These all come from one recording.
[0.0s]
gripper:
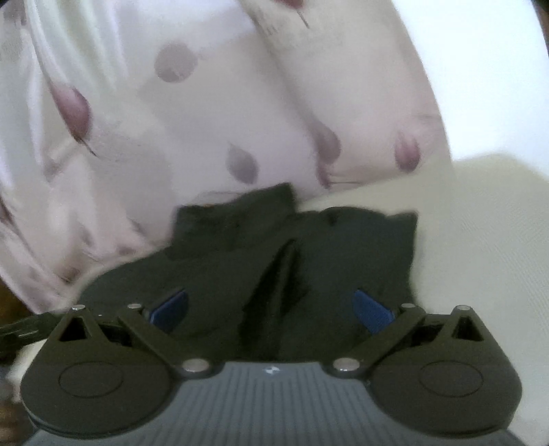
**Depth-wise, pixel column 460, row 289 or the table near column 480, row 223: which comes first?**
pixel column 460, row 289

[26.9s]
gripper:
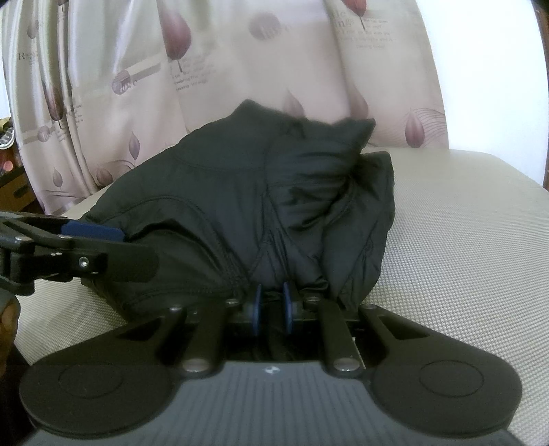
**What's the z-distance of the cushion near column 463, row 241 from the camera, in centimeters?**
24.9

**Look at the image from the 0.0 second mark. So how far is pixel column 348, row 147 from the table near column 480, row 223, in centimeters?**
23.3

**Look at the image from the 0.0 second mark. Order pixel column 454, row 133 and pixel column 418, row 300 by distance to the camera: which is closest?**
pixel column 418, row 300

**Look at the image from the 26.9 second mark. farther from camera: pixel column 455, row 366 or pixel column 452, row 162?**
pixel column 452, row 162

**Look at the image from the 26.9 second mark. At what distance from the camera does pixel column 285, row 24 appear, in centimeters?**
44.7

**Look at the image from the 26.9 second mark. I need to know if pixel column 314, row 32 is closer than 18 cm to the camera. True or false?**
False.

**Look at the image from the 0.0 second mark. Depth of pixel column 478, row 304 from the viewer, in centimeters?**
17.9

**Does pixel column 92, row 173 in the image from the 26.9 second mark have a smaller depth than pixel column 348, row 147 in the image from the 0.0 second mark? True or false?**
False.

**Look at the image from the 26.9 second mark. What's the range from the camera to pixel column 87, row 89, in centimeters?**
58.0

